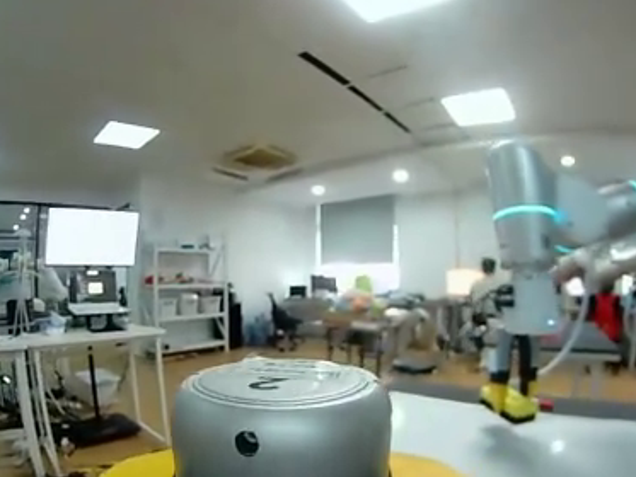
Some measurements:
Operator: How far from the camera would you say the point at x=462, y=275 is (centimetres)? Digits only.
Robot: 453.4
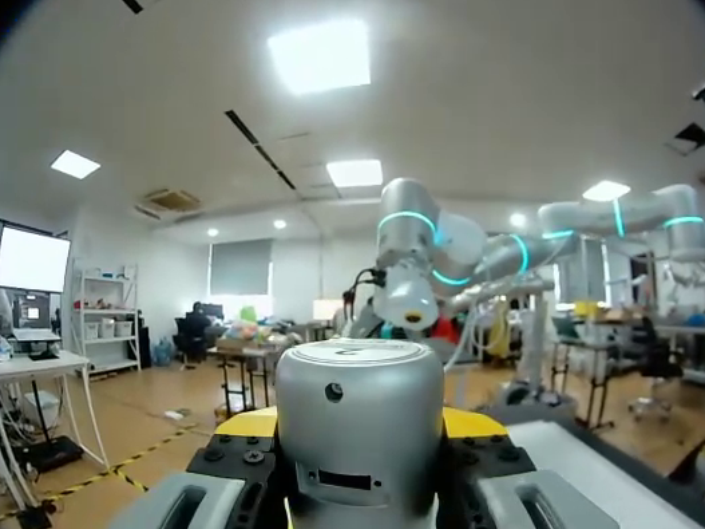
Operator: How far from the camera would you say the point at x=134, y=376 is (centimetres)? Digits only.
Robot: 305.9
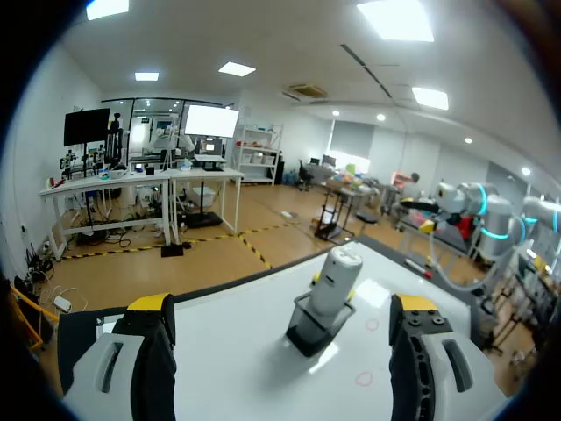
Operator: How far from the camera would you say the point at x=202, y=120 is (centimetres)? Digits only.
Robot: 176.6
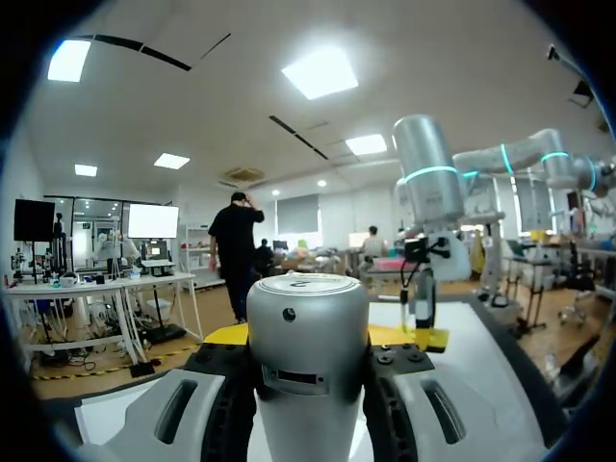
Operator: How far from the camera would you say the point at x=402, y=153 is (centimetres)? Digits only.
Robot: 30.5
